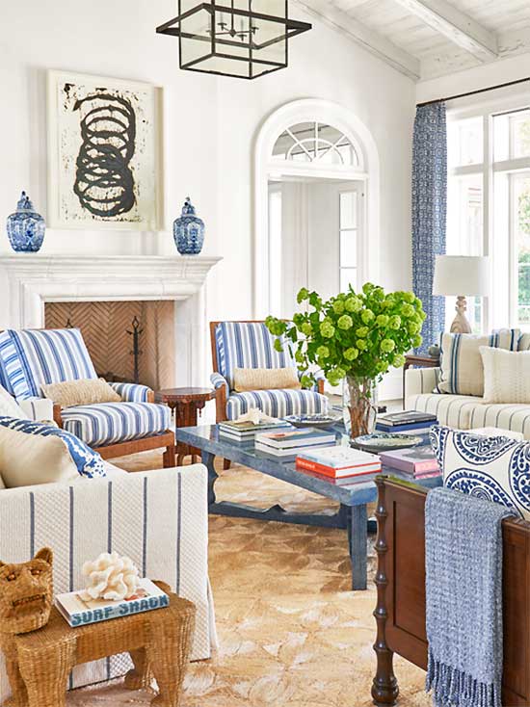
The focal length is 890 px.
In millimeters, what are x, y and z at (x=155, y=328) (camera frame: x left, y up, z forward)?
(903, 203, 7328)

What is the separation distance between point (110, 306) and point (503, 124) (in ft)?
11.7

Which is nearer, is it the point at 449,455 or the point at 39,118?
the point at 449,455

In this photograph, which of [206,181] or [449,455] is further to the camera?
[206,181]

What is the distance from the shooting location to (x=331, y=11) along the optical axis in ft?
24.1

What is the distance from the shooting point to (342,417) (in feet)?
14.8

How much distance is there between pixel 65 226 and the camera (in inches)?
249

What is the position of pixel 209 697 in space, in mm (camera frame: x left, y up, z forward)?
(159, -991, 2553)

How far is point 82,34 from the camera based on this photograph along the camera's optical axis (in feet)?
20.8

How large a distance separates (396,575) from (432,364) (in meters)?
3.91

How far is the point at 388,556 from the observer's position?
8.05 ft

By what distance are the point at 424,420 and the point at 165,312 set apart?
329 cm

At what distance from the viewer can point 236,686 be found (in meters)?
2.62

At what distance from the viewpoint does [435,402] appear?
5547mm

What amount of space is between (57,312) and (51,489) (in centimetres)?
464

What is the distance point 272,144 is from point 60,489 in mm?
5254

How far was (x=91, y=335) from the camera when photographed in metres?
7.16

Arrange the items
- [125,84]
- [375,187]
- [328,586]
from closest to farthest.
[328,586]
[125,84]
[375,187]

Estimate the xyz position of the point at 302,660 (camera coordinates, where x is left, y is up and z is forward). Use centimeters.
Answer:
(-12, -97, 282)

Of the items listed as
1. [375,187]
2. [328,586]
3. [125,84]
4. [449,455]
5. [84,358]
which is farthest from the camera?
[375,187]

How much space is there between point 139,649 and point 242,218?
5018mm

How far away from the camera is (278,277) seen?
29.1 ft

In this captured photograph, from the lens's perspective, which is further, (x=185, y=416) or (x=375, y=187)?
(x=375, y=187)
